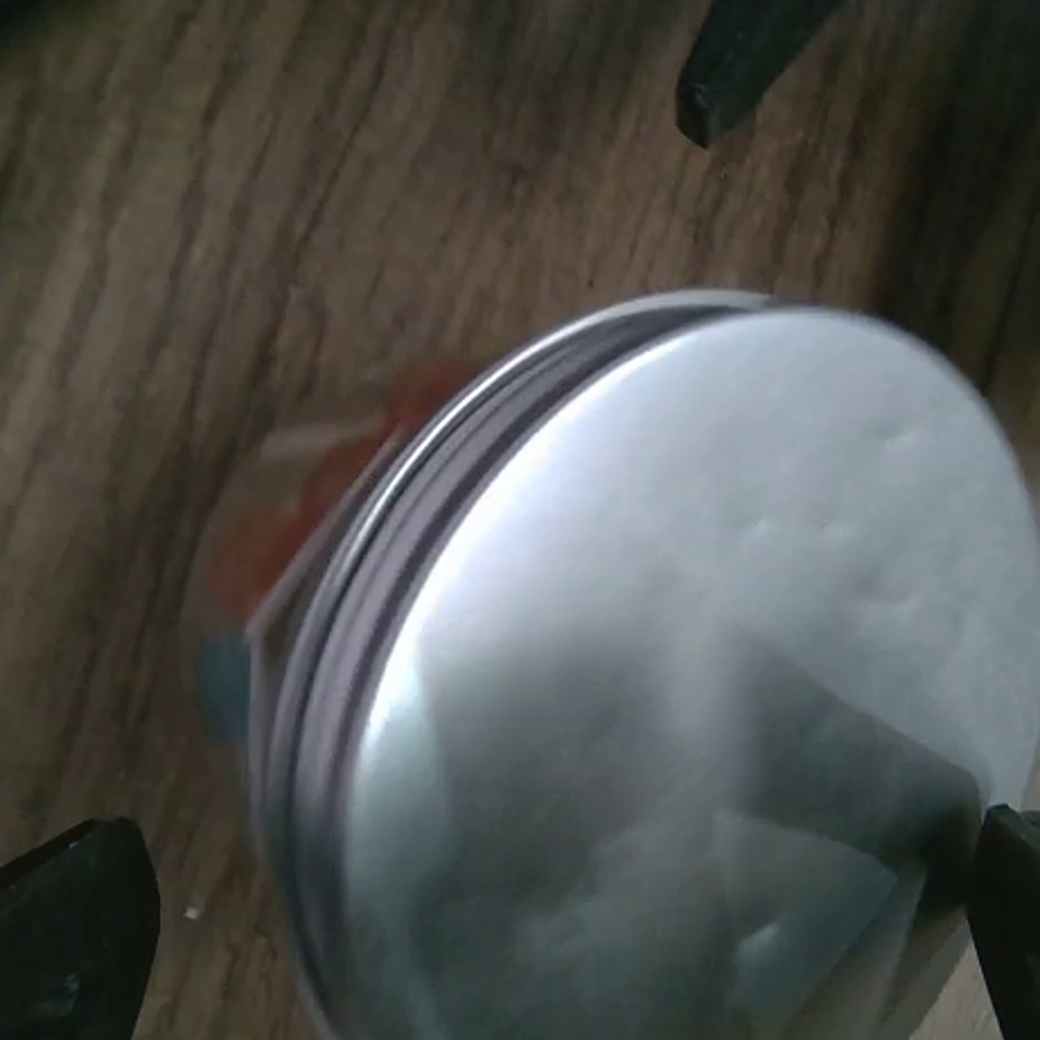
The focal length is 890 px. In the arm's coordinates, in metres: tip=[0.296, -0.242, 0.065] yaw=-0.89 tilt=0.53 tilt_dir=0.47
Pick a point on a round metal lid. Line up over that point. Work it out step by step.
Round metal lid: pixel (707, 704)
Where the gripper would land: (563, 871)
Gap right in the picture ≈ 0.011 m
Gap up in the picture ≈ 0.020 m
Picture right, in the arm's axes = (cos(yaw), sin(yaw)) = (cos(-0.89), sin(-0.89)) = (0.629, -0.777)
Picture up, in the arm's axes = (-sin(yaw), cos(yaw)) = (0.777, 0.629)
Move = gap right × picture right + gap up × picture up = 0.011 × (0.629, -0.777) + 0.020 × (0.777, 0.629) = (0.022, 0.004) m
Target = tip + move = (0.296, -0.242) + (0.022, 0.004) = (0.318, -0.238) m
Distance to move = √(0.022² + 0.004²) = 0.022 m
Lined up before the move (within 0.02 m)? 0.022 ≥ 0.02, so no
